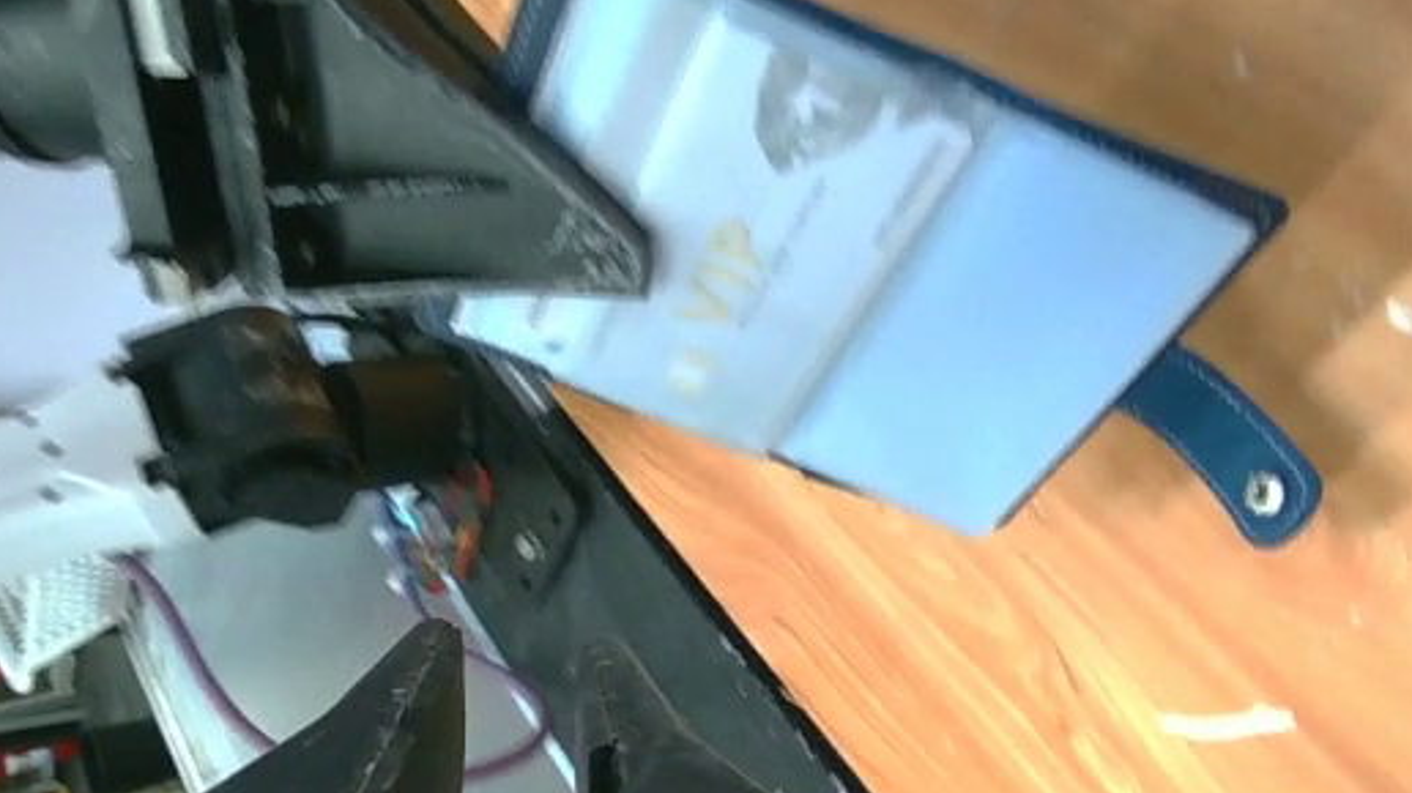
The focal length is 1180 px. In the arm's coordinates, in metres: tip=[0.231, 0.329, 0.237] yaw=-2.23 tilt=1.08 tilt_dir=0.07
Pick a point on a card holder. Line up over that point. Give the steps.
Card holder: at (939, 261)
Where the gripper would land: (1211, 494)
Error right in the image ≈ -0.028 m
Error up in the image ≈ 0.052 m
Image right, in the arm's axes = (cos(yaw), sin(yaw)) = (cos(-2.23), sin(-2.23)) = (-0.612, -0.790)
Image up, in the arm's axes = (-sin(yaw), cos(yaw)) = (0.790, -0.612)
Move = error right · image right + error up · image up = -0.028 · (-0.612, -0.790) + 0.052 · (0.790, -0.612) = (0.058, -0.010) m
Target = tip + move = (0.231, 0.329) + (0.058, -0.010) = (0.289, 0.319) m
Distance to move = √(0.058² + (-0.010)²) = 0.059 m
Lined up before moving (within 0.02 m)? 0.059 ≥ 0.02, so no
